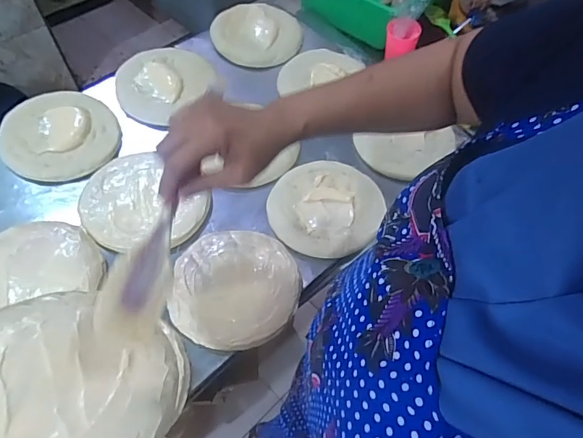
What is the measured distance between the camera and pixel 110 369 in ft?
1.28

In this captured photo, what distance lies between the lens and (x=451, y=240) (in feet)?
0.80

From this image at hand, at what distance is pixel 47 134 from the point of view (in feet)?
2.58

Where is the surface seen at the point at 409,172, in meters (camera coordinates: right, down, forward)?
(0.232, -0.091, 0.817)

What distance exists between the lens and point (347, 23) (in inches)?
44.41

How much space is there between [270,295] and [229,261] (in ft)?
0.29

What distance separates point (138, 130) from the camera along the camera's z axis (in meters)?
0.91

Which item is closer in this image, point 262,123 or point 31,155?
point 262,123

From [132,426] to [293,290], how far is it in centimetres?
34.4

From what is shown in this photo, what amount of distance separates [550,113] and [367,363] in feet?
0.60

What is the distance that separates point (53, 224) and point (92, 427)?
43.7 centimetres

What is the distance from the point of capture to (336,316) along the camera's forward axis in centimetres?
31.8

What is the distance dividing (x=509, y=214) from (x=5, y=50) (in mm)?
1800

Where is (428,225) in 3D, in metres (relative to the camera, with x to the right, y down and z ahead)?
(0.086, 0.004, 0.258)

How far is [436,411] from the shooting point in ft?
0.64

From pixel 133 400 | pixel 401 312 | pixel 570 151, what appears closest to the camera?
pixel 570 151

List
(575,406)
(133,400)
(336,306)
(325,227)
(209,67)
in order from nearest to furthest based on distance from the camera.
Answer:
(575,406) < (336,306) < (133,400) < (325,227) < (209,67)

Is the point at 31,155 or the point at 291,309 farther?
the point at 31,155

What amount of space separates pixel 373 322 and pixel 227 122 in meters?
0.22

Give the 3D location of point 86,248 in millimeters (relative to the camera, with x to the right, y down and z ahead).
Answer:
(-321, 47, 671)

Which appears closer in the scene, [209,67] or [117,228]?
[117,228]

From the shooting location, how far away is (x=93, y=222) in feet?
2.33

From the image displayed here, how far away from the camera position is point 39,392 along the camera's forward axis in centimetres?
35.5
